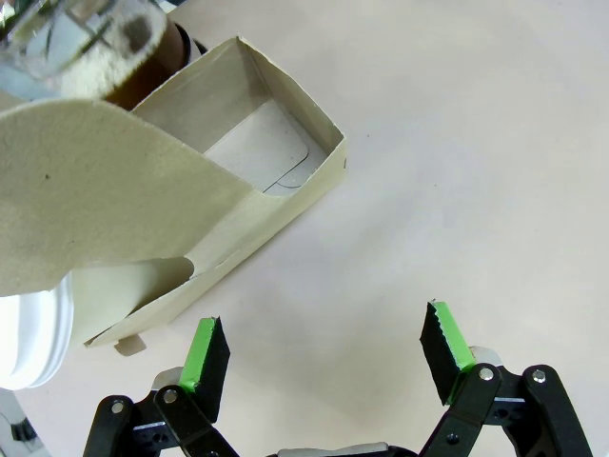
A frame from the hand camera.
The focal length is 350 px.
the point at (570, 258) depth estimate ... 21.4 centimeters.
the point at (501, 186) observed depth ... 22.6 centimeters.
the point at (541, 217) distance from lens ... 22.0 centimeters.
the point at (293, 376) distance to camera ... 23.9 centimeters.
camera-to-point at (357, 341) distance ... 23.5 centimeters.
